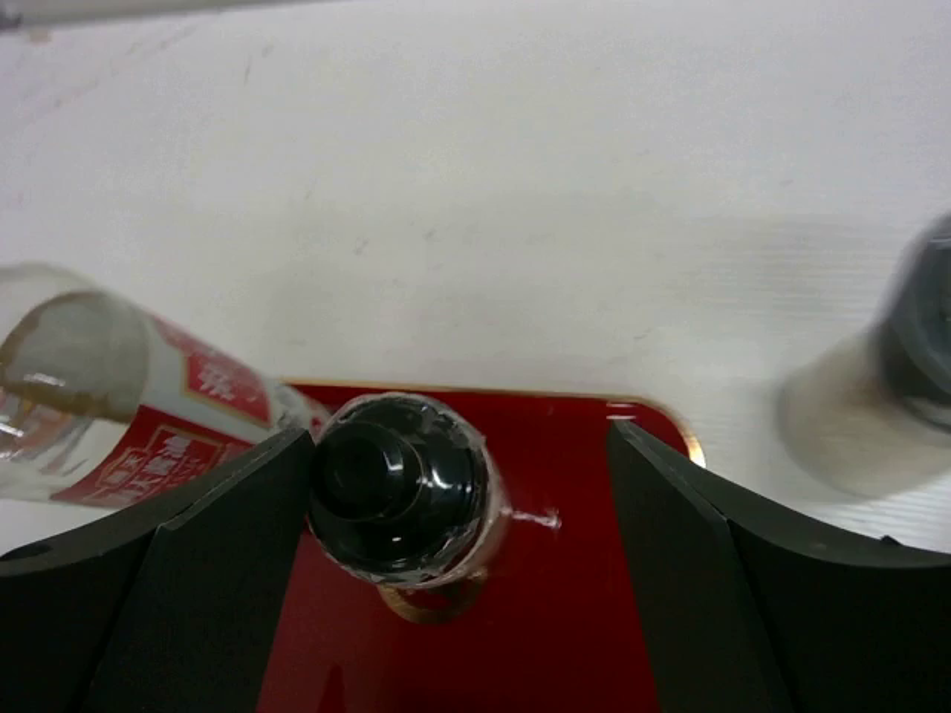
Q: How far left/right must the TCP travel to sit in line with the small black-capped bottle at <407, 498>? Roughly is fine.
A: 1 centimetre to the left
